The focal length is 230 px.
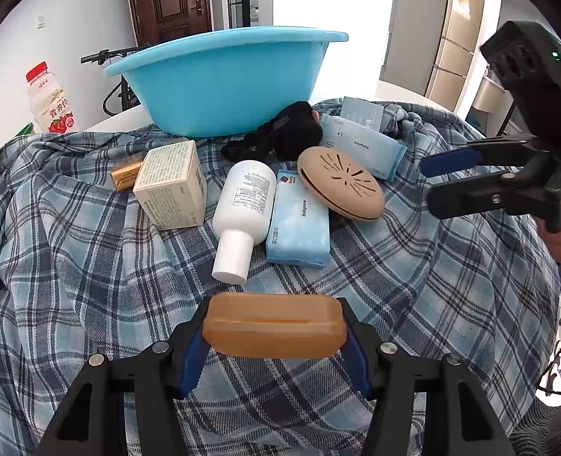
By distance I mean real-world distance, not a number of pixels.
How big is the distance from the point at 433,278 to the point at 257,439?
17.0 centimetres

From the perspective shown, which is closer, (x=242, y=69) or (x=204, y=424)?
(x=204, y=424)

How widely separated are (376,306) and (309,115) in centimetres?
18.1

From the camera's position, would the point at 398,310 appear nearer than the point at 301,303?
No

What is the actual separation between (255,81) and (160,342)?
206 mm

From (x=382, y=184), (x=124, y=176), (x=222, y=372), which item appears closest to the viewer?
(x=222, y=372)

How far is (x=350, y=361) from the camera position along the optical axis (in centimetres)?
7.9

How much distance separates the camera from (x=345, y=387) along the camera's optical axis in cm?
11.3

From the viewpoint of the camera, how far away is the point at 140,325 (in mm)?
130

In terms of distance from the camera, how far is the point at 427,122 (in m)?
0.28

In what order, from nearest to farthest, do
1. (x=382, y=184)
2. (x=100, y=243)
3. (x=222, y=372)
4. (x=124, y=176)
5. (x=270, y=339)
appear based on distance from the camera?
1. (x=270, y=339)
2. (x=222, y=372)
3. (x=100, y=243)
4. (x=124, y=176)
5. (x=382, y=184)

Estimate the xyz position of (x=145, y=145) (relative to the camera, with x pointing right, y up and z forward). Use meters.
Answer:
(-0.156, 0.098, 0.227)

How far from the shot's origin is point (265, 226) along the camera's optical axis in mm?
153

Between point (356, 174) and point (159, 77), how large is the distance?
0.647 ft

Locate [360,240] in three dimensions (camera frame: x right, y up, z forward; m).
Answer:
(0.063, -0.009, 0.179)

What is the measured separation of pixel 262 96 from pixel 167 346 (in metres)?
0.21

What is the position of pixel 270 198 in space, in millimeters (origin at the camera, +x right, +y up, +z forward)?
(-7, 21, 164)

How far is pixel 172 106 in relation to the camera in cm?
19.3

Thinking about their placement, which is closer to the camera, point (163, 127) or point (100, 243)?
point (100, 243)

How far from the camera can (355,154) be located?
210mm

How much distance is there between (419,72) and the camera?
1178 mm

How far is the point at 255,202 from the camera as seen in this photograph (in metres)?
0.15

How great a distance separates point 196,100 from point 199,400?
237mm
